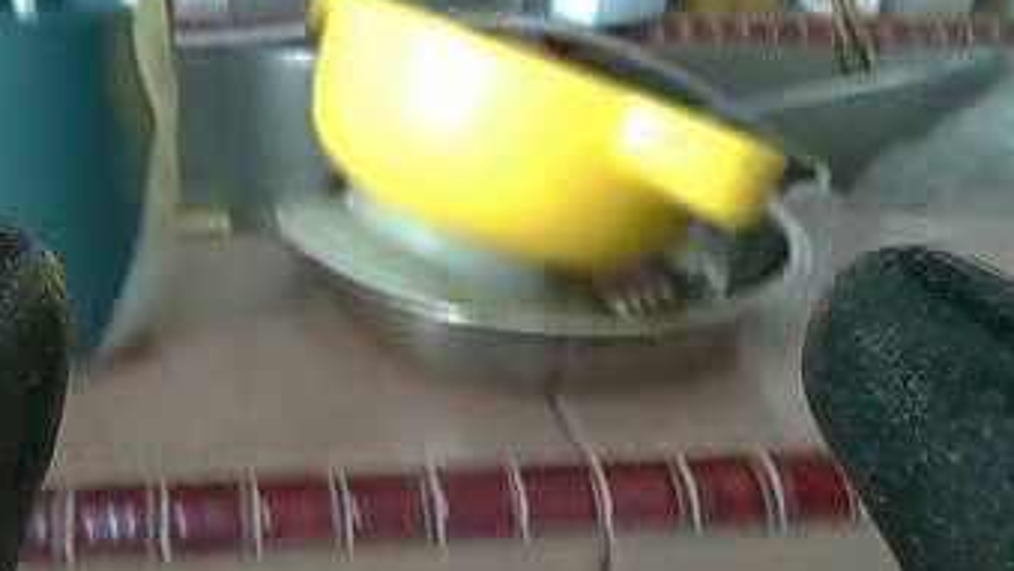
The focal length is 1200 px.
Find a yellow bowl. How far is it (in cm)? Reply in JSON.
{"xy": [527, 156], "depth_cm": 27.8}
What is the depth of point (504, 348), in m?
0.289
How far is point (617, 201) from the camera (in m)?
0.283
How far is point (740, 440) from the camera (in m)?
0.286
